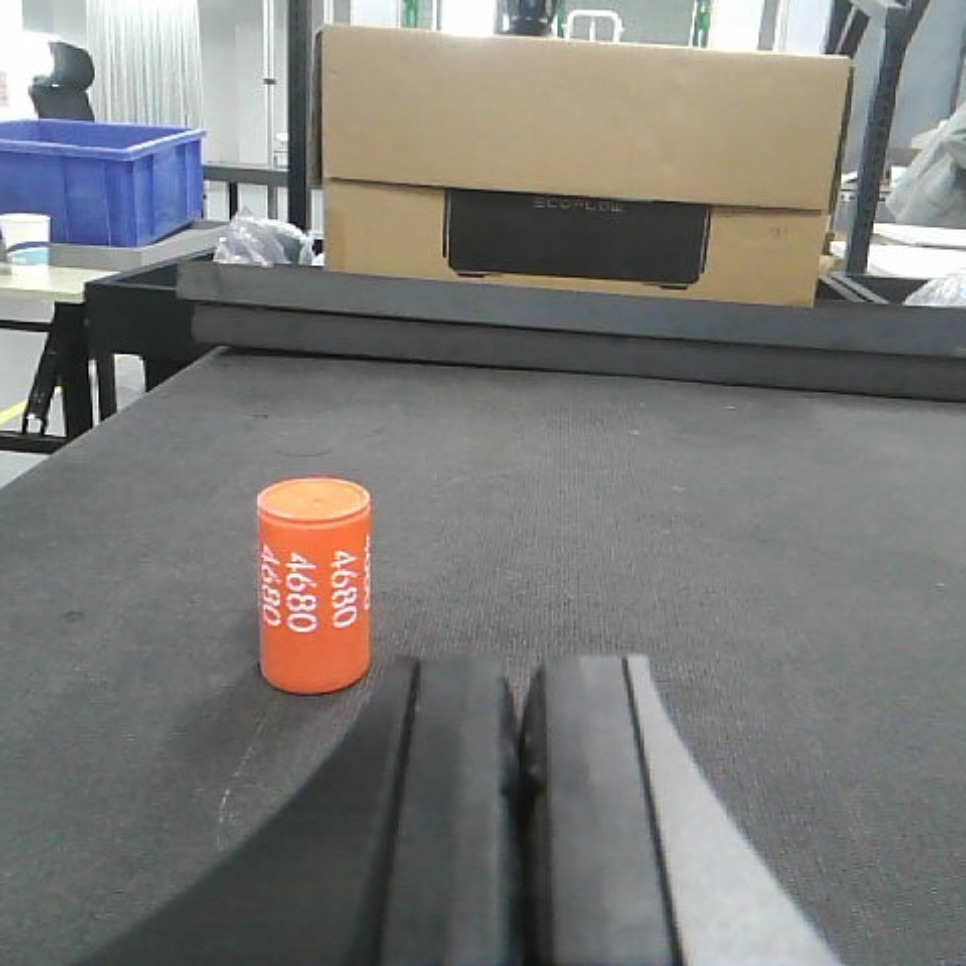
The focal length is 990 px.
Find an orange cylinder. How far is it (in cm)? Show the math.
Position in the image: (314, 586)
Edges: (314, 477), (314, 693)
Span in the image = 693 - 477 = 216 px
Physical span ≈ 9.0 cm
Depth = focal length · physical span / span in the image = 990 · 9.0 / 216 = 41.2 cm
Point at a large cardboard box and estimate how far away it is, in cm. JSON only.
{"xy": [578, 159], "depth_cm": 90.0}
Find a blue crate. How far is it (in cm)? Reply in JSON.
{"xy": [73, 176], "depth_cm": 152.2}
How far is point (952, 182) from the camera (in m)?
3.139
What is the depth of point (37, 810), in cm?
35.0
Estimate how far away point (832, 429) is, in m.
0.817
